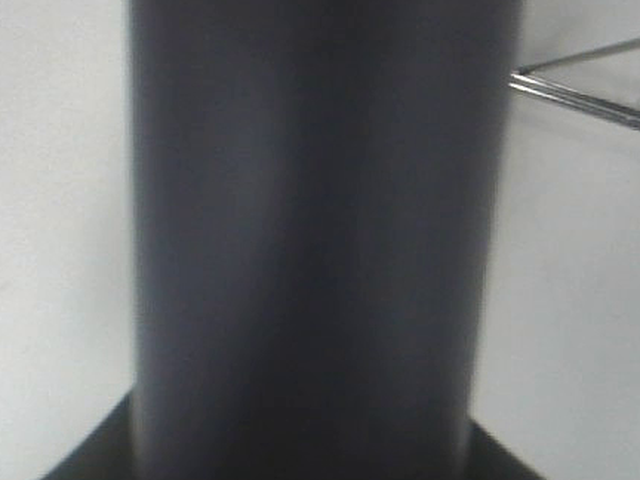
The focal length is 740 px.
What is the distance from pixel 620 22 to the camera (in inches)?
8.09

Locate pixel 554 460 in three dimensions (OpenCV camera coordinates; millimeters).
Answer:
(69, 65, 231)

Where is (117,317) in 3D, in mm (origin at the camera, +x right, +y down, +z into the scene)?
(-56, 22, 204)

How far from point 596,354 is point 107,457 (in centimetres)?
17.3

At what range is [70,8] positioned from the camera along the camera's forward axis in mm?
185

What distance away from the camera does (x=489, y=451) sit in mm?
99

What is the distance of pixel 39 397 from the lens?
0.21 metres

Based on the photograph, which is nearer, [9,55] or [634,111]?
[9,55]

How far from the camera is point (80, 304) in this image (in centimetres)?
20.2

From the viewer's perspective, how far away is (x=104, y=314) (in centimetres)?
20.3

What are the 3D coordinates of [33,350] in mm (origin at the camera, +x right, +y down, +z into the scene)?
(-79, 30, 203)

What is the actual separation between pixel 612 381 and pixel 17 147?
182 millimetres

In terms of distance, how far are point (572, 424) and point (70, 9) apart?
184mm

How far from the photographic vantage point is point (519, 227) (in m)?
0.21

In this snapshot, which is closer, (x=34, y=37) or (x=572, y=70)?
(x=34, y=37)

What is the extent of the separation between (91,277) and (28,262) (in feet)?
0.06

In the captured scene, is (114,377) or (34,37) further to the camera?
(114,377)

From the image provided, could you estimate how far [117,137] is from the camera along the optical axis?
0.19 meters

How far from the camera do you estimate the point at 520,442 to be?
22.8 cm

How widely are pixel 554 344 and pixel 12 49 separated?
0.17 m

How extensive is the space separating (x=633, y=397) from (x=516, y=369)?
3.7cm
